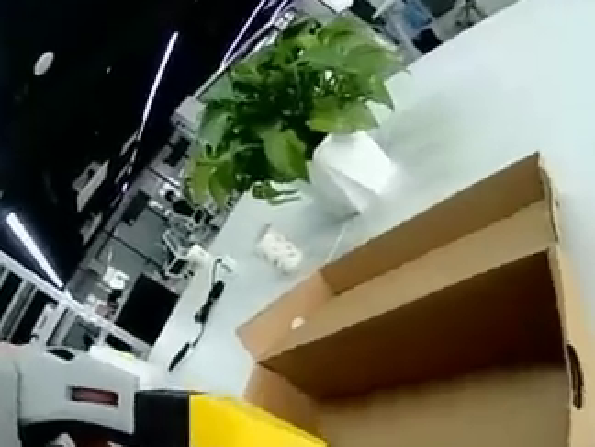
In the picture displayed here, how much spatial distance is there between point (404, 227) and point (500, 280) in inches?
7.43

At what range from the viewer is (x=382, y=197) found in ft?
1.946

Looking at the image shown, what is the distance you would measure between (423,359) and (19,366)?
26.3 centimetres

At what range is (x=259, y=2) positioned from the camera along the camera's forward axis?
566.3cm

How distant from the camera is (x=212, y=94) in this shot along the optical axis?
1.578 feet

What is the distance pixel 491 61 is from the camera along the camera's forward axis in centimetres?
58.8

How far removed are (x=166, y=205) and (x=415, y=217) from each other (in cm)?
609.5

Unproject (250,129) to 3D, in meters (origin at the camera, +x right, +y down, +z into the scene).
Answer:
(-0.064, -0.134, 0.535)

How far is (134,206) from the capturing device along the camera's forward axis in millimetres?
5886

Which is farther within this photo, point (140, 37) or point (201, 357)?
point (140, 37)

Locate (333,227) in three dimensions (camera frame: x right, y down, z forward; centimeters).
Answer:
(6.3, 0.6, 67.7)

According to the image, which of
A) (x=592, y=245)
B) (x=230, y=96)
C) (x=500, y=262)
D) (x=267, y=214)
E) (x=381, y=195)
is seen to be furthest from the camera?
(x=267, y=214)

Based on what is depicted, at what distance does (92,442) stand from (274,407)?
22.0 centimetres

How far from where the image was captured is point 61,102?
3349 millimetres

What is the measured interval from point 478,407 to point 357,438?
121 millimetres

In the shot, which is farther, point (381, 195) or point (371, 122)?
point (381, 195)

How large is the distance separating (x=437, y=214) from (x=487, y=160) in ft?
0.441

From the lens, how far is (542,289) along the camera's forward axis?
0.189 metres

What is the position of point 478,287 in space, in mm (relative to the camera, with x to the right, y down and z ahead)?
(107, 33, 209)

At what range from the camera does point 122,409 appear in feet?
0.374

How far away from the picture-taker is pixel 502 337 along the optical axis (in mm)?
224

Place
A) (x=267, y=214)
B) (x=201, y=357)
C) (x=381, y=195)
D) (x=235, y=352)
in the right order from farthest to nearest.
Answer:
1. (x=267, y=214)
2. (x=201, y=357)
3. (x=235, y=352)
4. (x=381, y=195)

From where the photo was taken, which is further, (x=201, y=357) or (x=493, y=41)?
(x=201, y=357)
